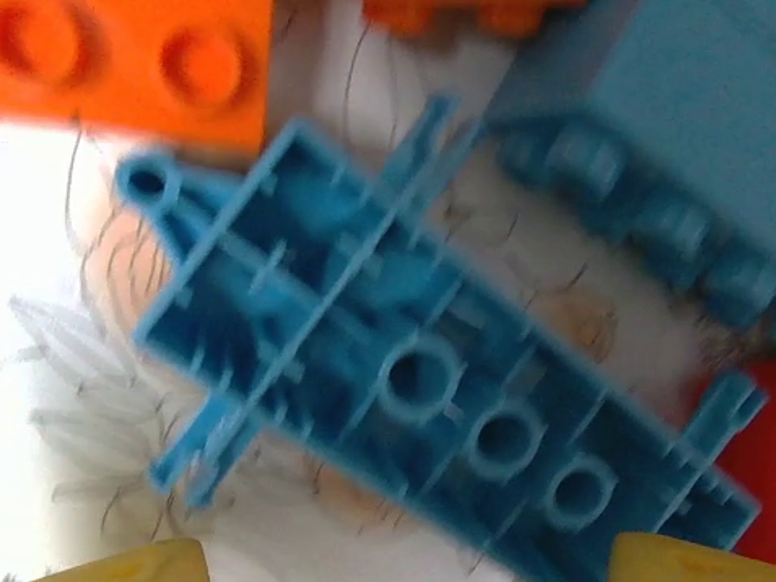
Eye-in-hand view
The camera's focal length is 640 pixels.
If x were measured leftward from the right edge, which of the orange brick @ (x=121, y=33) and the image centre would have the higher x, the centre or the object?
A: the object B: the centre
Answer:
A: the object
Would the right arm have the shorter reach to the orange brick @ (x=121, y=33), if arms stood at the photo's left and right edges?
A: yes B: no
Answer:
B: no
